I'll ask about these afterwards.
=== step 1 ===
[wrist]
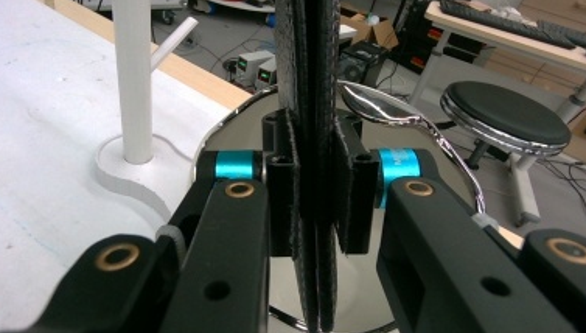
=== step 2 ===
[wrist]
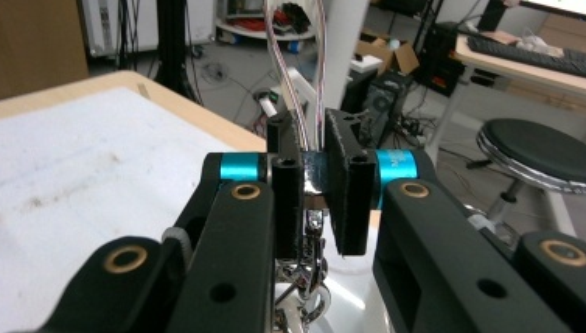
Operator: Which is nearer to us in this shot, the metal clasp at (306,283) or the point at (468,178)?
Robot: The metal clasp at (306,283).
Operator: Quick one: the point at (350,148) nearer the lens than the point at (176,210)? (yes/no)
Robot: Yes.
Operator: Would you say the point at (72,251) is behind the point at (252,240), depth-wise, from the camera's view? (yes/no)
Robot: Yes.
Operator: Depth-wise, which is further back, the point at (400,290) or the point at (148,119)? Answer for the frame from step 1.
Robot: The point at (148,119).
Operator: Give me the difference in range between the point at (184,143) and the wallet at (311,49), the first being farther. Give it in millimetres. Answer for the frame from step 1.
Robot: 203 millimeters.
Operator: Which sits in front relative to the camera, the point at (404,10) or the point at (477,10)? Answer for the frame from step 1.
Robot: The point at (477,10).
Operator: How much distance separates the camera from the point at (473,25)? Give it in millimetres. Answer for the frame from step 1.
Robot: 1078 millimeters.
